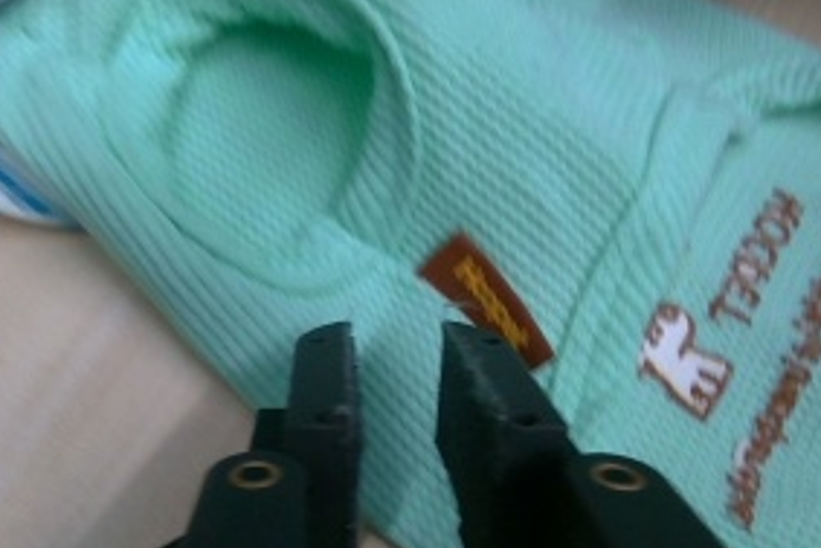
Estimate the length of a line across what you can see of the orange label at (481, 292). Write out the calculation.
True size ≈ 2.7 cm
Opposite edges: (439, 250), (548, 359)
Apparent size = √((548 - 439)² + (359 - 250)²) = 154 px
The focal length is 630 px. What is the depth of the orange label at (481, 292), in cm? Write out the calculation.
Distance from the camera = focal length · true size / apparent size = 630 · 2.7 / 154 = 11.0 cm
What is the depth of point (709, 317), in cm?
12.7
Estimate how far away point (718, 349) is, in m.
0.125
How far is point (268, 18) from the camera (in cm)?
12.6
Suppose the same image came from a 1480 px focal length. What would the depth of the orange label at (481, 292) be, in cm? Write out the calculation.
Distance from the camera = focal length · true size / apparent size = 1480 · 2.7 / 154 = 25.9 cm
